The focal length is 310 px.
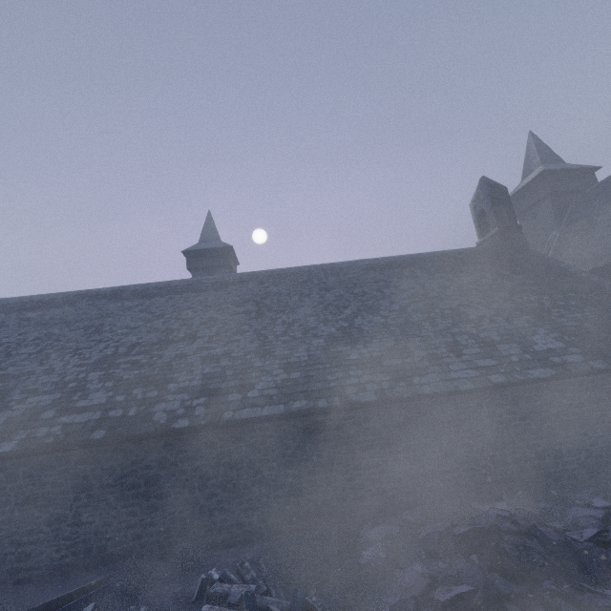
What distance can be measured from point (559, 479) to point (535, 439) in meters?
1.10

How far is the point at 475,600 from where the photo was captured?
3.95 m

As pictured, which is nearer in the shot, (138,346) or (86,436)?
(86,436)

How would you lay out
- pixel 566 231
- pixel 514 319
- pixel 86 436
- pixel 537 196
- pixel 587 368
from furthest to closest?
pixel 537 196, pixel 566 231, pixel 514 319, pixel 587 368, pixel 86 436

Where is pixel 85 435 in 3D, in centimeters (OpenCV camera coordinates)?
(-548, 325, 761)

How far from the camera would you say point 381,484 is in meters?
7.75

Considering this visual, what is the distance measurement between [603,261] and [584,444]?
12.8m

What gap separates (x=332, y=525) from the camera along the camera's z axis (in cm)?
696

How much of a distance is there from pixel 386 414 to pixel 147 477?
20.4 feet

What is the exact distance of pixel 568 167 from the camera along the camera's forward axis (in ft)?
71.5

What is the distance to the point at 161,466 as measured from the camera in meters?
7.59

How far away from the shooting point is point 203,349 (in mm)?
10281

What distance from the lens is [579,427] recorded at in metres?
8.30

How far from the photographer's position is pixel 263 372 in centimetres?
916

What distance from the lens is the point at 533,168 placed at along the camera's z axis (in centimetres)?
2381

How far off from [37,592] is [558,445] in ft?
42.3

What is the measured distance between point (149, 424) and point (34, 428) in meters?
3.04

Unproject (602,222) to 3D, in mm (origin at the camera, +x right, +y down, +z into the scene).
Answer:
(17248, -4790, 17719)

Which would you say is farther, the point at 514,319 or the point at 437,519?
the point at 514,319

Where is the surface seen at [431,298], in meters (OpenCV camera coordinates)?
(5.05, -0.29, 12.20)

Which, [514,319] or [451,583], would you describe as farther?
[514,319]

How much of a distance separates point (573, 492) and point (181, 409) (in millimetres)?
9833

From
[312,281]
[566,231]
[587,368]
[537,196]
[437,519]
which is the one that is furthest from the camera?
[537,196]
